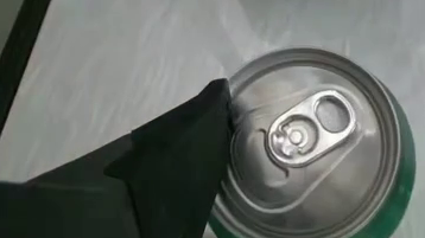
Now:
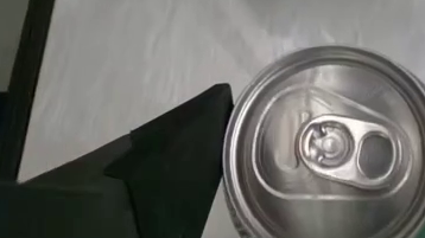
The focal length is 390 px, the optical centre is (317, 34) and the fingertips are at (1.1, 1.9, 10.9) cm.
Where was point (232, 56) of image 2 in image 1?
[220, 54]
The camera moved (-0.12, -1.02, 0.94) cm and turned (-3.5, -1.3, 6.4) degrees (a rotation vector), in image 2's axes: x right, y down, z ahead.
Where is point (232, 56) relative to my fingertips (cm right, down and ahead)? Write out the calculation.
In image 1: (220, 54)
Lens distortion: small
Without the rotation = (220, 54) rotated by (3.5, 1.3, -6.4) degrees = (231, 40)
Disparity in y = 40 - 56 = -16 px
Pixels from centre = 40 - 34 = 6 px
Depth = (focal length · move down - pixels from centre · move ahead) / disparity = (390 · (-1.02) - 6 · 0.94) / (-16) = (-397.8 - 5.64) / (-16) = -403.44 / (-16) = 25.2 cm
Right of the camera = (x - centre x) · depth / focal length = (232 - 317) · 25.2 / 390 = -5.5 cm
Down from the camera = (y - centre y) · depth / focal length = (56 - 34) · 25.2 / 390 = 1.4 cm
Offset = (right, down, depth) - fingertips = (-5.5, 1.4, 25.2) - (1.1, 1.9, 10.9) = (-6.6, -0.5, 14.3) cm
Would the fingertips close on that exact spot? no
